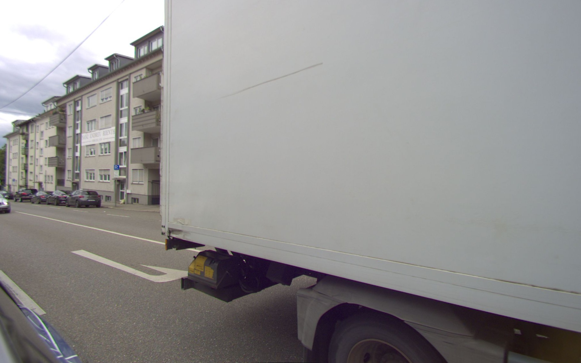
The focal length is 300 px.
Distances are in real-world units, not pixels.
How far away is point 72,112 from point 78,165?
23.6 ft

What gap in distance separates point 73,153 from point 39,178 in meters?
16.4

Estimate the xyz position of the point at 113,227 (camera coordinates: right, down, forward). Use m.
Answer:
(-6.62, 1.74, 11.60)

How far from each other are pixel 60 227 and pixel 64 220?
2.96 m

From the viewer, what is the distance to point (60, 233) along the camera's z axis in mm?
9787

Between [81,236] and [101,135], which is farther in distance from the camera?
[101,135]

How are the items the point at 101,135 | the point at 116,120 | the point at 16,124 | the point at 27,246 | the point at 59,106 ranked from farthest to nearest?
the point at 16,124 → the point at 59,106 → the point at 101,135 → the point at 116,120 → the point at 27,246

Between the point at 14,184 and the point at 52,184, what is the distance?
1614cm

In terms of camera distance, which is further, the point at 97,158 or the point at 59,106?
the point at 59,106

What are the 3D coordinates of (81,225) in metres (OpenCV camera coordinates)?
(-8.00, 1.72, 11.80)

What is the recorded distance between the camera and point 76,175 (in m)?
38.0

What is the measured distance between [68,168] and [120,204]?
16.6m

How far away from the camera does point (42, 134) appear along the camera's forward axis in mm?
48461

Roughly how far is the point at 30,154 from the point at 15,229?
54.2 metres

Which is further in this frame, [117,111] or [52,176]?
[52,176]

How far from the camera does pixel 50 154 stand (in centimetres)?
4432

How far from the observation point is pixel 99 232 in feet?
32.7

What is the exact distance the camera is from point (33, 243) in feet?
27.0

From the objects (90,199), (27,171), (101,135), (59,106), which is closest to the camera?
(90,199)

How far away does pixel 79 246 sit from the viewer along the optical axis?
7.65 metres

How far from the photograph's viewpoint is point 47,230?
10568 mm

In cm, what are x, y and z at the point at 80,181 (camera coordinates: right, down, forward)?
(-2443, 6, 3600)

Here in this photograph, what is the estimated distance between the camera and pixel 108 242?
8137mm
